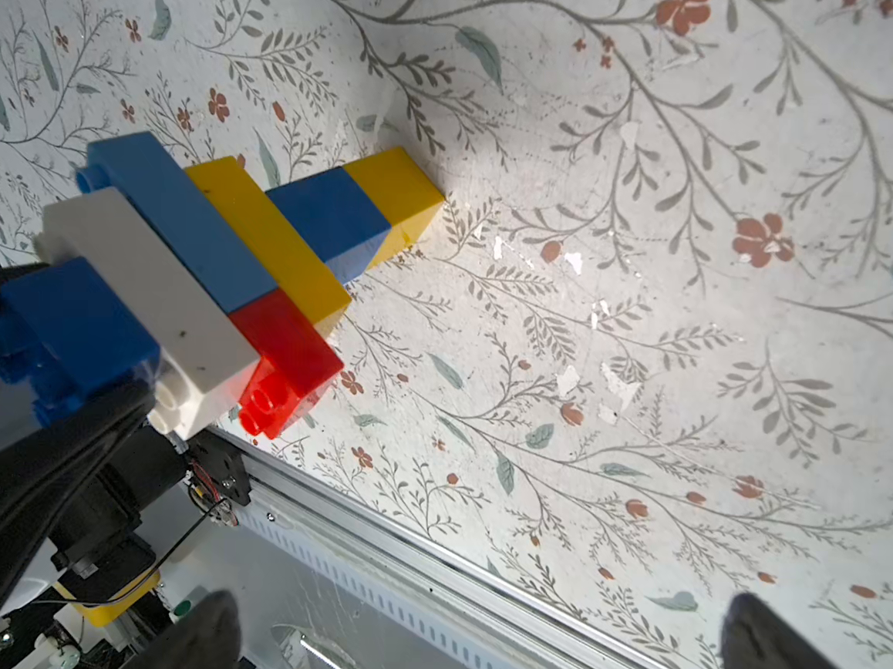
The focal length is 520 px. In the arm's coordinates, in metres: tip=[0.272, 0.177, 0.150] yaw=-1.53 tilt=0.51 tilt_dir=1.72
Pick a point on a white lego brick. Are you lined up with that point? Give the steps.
White lego brick: pixel (93, 224)
Where the gripper would land: (669, 295)
Error right in the picture ≈ -0.112 m
Error up in the picture ≈ 0.049 m
Picture right, in the arm's axes = (cos(yaw), sin(yaw)) = (cos(-1.53), sin(-1.53)) = (0.041, -0.999)
Picture up, in the arm's axes = (-sin(yaw), cos(yaw)) = (0.999, 0.041)
Move = error right × picture right + error up × picture up = -0.112 × (0.041, -0.999) + 0.049 × (0.999, 0.041) = (0.044, 0.114) m
Goal = tip + move = (0.272, 0.177) + (0.044, 0.114) = (0.316, 0.291) m
Distance to move = √(0.044² + 0.114²) = 0.122 m
Lined up (within 0.02 m)? 0.122 ≥ 0.02, so no
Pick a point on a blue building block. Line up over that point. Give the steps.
Blue building block: pixel (129, 163)
Where the gripper would land: (669, 295)
Error right in the picture ≈ -0.121 m
Error up in the picture ≈ 0.058 m
Picture right, in the arm's axes = (cos(yaw), sin(yaw)) = (cos(-1.53), sin(-1.53)) = (0.041, -0.999)
Picture up, in the arm's axes = (-sin(yaw), cos(yaw)) = (0.999, 0.041)
Move = error right × picture right + error up × picture up = -0.121 × (0.041, -0.999) + 0.058 × (0.999, 0.041) = (0.053, 0.123) m
Goal = tip + move = (0.272, 0.177) + (0.053, 0.123) = (0.325, 0.300) m
Distance to move = √(0.053² + 0.123²) = 0.134 m
Lined up to begin with (within 0.02 m)? 0.134 ≥ 0.02, so no
